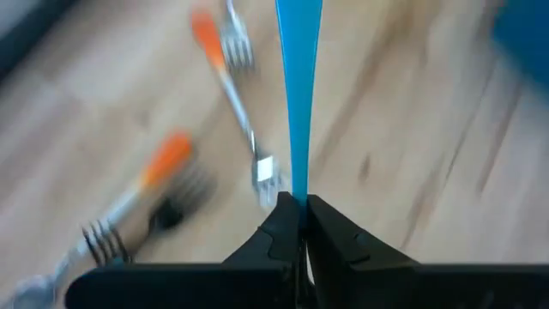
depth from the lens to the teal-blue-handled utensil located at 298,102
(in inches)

about 3 in

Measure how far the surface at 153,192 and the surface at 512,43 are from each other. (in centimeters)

about 40 cm

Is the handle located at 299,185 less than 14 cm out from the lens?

yes

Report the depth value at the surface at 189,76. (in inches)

about 9 in

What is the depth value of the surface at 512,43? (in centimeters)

about 30 cm

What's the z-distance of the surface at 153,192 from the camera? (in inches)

about 9 in

